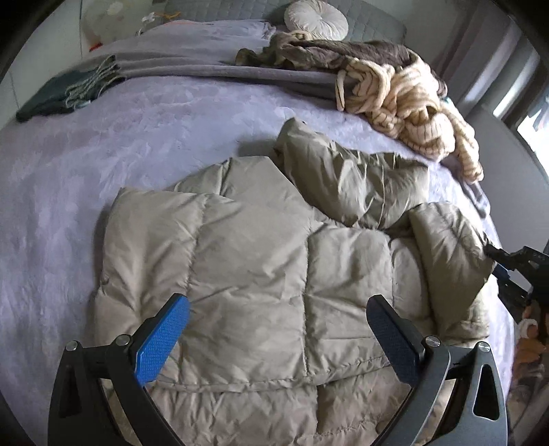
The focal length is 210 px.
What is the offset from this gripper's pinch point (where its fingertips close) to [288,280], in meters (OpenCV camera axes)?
(0.011, 0.003, 0.036)

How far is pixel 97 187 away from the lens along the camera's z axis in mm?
191

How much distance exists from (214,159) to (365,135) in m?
0.350

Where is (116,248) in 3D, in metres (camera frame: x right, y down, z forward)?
(-0.141, 0.014, 0.150)

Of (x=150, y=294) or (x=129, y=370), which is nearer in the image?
(x=129, y=370)

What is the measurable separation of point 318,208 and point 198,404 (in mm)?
224

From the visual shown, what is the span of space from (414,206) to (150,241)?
0.311m

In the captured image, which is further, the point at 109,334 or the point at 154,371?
the point at 109,334

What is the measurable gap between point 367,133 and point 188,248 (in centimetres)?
46.0

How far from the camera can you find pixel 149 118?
10.62 inches

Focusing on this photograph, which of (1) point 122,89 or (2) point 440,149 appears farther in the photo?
(2) point 440,149

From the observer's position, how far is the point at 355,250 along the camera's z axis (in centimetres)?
19.3

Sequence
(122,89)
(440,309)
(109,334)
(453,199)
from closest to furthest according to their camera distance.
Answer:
1. (109,334)
2. (440,309)
3. (122,89)
4. (453,199)

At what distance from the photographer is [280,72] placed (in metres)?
0.368

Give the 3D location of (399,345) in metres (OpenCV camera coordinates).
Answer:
(0.050, 0.045, 0.066)

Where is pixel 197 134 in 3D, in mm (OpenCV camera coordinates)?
(-115, -146, 273)

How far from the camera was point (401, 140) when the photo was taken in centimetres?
46.4

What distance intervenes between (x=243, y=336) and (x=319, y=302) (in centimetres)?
6.7

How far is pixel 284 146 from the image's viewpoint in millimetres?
234

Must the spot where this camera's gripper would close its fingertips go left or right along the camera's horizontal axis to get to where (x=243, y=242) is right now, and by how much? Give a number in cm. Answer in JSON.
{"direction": "left", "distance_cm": 2.6}

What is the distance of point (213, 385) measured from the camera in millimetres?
126

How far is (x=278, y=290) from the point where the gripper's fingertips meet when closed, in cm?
3.3

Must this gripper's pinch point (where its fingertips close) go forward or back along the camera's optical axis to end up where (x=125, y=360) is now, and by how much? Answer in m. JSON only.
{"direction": "back", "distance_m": 0.081}

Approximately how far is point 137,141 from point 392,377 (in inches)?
17.04

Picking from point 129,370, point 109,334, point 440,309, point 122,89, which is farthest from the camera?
point 122,89

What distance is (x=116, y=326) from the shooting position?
0.403 ft

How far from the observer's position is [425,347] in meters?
0.056
